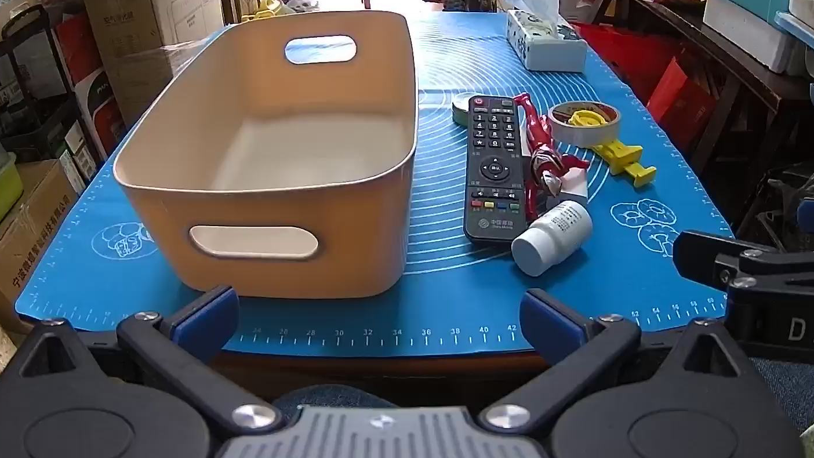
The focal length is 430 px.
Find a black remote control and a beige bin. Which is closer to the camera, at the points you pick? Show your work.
Black remote control: pixel (493, 215), depth: about 33.0 cm
Beige bin: pixel (264, 173), depth: about 41.4 cm
Depths: 33.0 < 41.4
Closer: black remote control
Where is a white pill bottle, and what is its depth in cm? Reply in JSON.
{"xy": [554, 236], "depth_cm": 29.2}
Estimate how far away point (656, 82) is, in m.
1.040
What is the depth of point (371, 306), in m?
0.294
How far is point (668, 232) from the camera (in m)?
0.327
